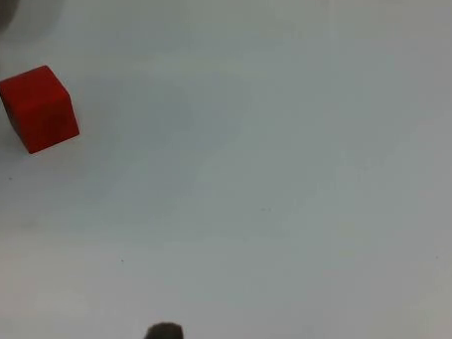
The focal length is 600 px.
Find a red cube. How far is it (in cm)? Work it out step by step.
Position in the image: (39, 108)
Edge pixels: (25, 73), (54, 144)
Size in the image = √((54 − 25)² + (144 − 73)²) = 77 px
Real size ≈ 6.6 cm
Depth = focal length × real size ÷ size in the image = 600 × 6.6 ÷ 77 = 51.4 cm
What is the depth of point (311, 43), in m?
0.64
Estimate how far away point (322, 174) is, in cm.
52.2
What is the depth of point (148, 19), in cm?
67.6
